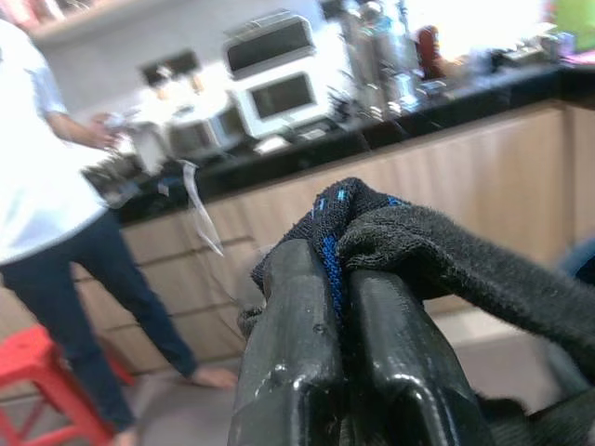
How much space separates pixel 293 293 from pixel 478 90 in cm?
108.4

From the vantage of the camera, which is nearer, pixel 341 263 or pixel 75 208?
pixel 341 263

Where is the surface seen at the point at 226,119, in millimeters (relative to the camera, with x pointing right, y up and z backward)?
(-261, 344, -1283)

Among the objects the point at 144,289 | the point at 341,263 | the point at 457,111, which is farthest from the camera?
the point at 144,289

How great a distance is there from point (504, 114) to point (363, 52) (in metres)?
0.41

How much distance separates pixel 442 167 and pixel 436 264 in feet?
3.49

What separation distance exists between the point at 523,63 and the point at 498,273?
1.26 metres

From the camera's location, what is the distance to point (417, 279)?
0.258 feet

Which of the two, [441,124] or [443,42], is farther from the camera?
[443,42]

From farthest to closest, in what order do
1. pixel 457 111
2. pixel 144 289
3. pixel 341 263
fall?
pixel 144 289
pixel 457 111
pixel 341 263

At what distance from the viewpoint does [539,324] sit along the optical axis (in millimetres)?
69

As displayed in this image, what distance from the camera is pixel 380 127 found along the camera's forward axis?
103.0cm

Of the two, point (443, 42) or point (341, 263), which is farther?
point (443, 42)

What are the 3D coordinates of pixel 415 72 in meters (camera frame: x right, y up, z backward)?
(0.323, 0.425, -1.083)

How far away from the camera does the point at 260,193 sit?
3.725 feet

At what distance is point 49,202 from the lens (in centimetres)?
97.6

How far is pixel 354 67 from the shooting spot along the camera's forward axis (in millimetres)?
1097

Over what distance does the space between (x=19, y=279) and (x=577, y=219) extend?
1532 millimetres

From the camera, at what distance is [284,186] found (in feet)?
3.67

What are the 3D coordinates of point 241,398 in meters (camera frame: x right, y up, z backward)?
(-0.010, -0.029, -0.062)

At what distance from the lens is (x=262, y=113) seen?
1222mm

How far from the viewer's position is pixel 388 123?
1.02m

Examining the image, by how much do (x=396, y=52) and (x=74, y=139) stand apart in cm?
96.9
